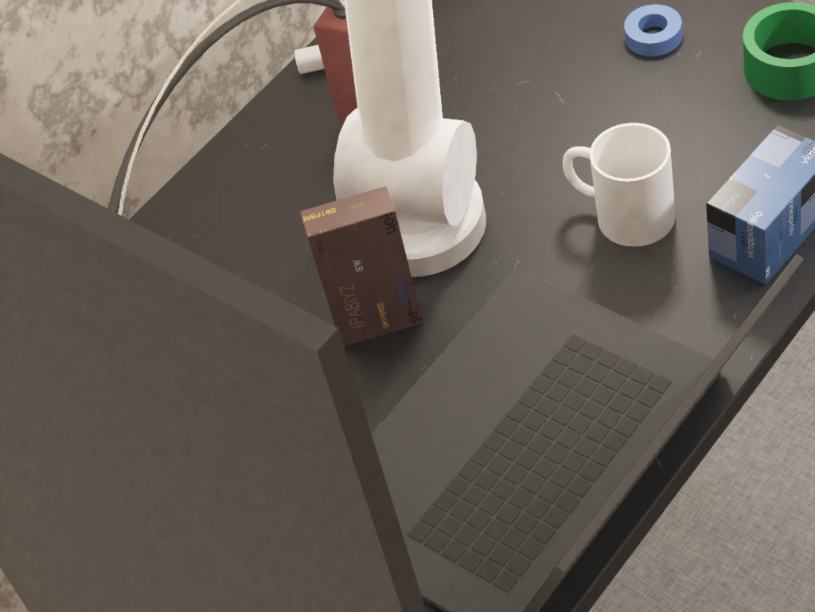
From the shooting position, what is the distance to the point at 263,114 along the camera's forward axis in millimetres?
2006

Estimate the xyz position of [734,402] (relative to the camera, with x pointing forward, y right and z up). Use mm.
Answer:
(1662, 302, -89)

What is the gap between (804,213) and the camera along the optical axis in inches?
68.27

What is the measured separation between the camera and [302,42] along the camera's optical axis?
8.063 feet

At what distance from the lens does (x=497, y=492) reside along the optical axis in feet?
5.319

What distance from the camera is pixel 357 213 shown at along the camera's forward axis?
1.657 m

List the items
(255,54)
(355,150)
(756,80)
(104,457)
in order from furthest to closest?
(255,54), (756,80), (355,150), (104,457)

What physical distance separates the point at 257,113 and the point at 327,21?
0.619 feet

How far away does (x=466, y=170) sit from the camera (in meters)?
1.790

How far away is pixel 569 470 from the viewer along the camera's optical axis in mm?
1624

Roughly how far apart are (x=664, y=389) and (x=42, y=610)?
31.38 inches

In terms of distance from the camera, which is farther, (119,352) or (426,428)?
(426,428)

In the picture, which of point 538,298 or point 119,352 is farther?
point 538,298

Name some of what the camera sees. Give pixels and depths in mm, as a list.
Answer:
- laptop (533, 439): 1651 mm
- box (765, 206): 1695 mm

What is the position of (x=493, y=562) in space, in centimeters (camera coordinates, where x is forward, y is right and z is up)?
(157.7, 7.5, -22.4)

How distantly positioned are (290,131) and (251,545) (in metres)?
0.719

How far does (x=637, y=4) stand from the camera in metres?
2.020

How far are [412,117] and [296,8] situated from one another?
0.756m
